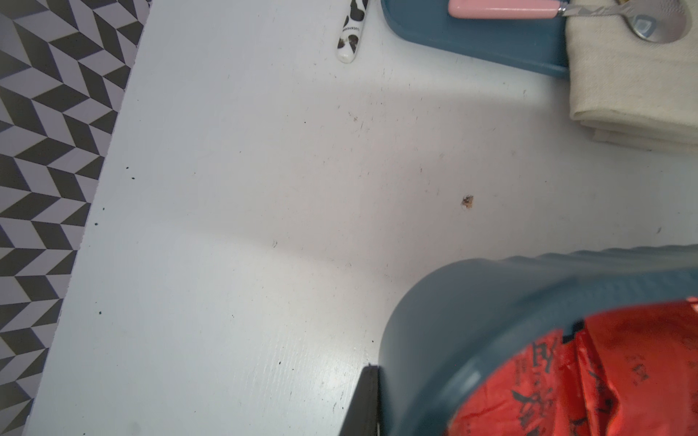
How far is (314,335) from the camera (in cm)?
20.3

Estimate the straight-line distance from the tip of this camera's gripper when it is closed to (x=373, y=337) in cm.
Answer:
10.9

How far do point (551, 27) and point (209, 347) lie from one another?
1.262 ft

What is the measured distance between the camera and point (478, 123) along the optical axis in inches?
8.06

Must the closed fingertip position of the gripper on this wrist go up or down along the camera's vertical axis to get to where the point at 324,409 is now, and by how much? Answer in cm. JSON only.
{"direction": "down", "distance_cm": 9.0}

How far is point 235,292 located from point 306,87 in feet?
0.613

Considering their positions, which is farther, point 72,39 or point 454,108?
point 72,39

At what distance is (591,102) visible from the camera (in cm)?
16.9

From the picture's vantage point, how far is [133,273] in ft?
0.758

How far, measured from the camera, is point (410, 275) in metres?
0.199

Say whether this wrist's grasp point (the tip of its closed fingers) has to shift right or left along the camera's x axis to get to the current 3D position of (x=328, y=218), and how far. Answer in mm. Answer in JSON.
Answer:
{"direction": "left", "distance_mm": 25}

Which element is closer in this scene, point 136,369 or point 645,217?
point 645,217

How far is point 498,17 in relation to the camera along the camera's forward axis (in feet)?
0.653

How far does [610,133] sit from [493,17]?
126 millimetres

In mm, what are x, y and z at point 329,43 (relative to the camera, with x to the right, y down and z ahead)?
(-27, -159, 229)

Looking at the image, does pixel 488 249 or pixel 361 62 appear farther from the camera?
pixel 361 62

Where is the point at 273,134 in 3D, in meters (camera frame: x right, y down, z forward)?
(-0.078, -0.078, 0.226)

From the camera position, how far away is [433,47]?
0.215 metres

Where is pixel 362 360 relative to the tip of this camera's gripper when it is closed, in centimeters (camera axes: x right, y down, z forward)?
(0.3, 5.3, 10.2)

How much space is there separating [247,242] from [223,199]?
0.045 m

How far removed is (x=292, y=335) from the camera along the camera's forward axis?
0.674ft

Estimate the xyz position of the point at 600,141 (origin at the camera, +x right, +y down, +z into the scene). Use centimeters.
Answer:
(19.2, -6.2, 19.4)

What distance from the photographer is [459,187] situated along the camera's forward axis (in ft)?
0.662

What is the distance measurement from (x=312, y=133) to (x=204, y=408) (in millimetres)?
244

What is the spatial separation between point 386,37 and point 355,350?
25.8 cm
